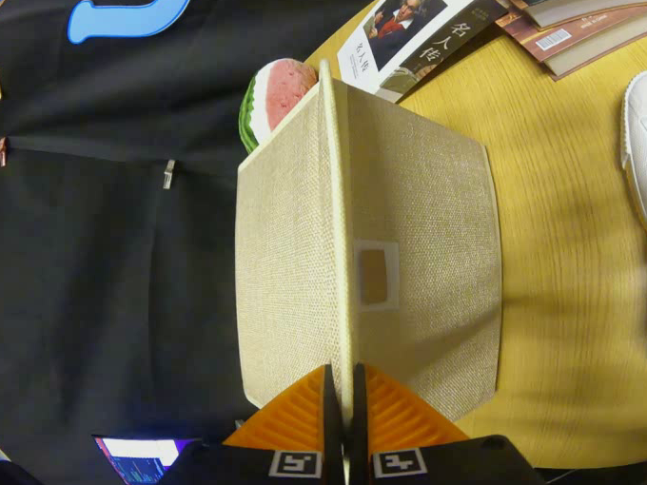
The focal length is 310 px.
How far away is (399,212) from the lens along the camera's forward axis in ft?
0.59

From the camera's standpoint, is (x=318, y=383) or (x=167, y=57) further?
(x=167, y=57)

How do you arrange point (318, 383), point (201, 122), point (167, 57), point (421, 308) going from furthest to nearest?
1. point (201, 122)
2. point (167, 57)
3. point (421, 308)
4. point (318, 383)

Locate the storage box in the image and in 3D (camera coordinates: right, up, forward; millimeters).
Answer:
(429, 267), at (67, -19, 190)

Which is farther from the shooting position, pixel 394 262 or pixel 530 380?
pixel 530 380

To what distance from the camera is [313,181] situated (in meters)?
0.18

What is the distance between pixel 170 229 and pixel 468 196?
102.9 centimetres

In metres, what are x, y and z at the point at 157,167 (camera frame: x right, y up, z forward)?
(-0.633, 0.320, 1.034)

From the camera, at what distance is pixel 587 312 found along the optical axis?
18.0 centimetres

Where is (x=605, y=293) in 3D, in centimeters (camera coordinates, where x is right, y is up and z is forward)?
(22.0, -4.7, 16.7)

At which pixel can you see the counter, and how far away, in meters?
(567, 267), 0.201 meters

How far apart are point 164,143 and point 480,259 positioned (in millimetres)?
1113

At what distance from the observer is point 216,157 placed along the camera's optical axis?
108.0 cm

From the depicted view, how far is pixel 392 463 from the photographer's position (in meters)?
0.06

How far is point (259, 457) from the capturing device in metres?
0.07

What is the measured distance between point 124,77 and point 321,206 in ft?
3.00

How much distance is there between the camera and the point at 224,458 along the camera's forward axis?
64 millimetres

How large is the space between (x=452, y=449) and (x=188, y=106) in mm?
1050

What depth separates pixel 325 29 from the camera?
0.59m

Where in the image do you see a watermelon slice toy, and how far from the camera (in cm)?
[277, 101], 48.3 cm
